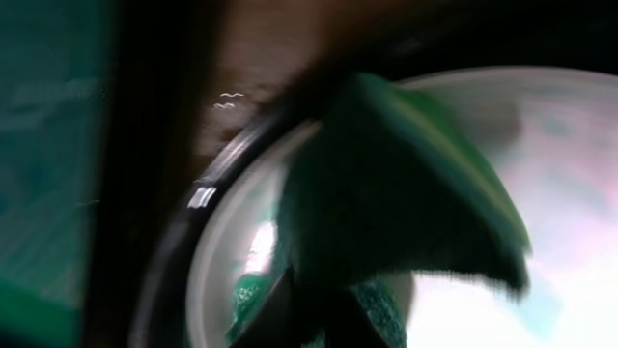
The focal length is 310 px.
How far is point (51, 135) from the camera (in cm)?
11.8
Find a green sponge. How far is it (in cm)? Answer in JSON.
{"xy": [396, 204], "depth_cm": 10.7}
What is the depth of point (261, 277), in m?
0.115
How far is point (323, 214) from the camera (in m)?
0.105
